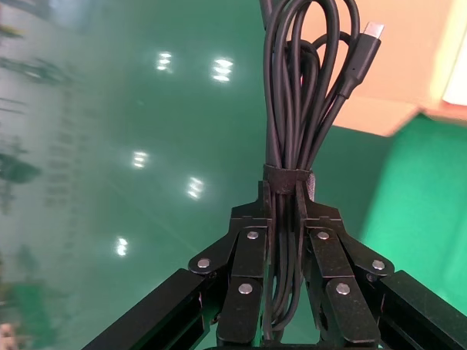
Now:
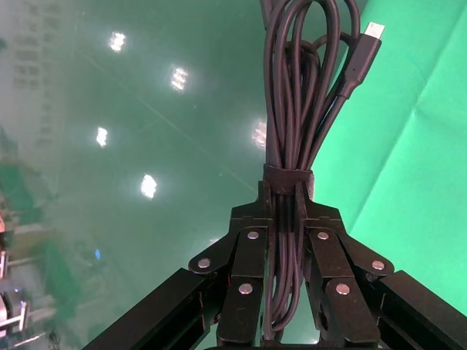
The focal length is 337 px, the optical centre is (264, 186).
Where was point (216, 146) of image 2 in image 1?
hidden
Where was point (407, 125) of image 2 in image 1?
hidden
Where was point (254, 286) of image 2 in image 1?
on the gripper
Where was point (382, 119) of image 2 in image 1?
hidden
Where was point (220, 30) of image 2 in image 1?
hidden
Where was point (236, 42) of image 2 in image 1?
hidden
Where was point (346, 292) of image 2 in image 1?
on the gripper
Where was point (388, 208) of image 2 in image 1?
out of view
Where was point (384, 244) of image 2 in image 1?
out of view
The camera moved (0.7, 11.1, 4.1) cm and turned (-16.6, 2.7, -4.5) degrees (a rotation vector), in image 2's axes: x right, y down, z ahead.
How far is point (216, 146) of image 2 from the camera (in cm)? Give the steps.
Match in image 1: hidden, so can't triangulate
Estimated depth ≈ 48.7 cm
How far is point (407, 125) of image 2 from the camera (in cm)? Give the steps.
Match in image 1: hidden, so can't triangulate
Estimated depth ≈ 31.1 cm
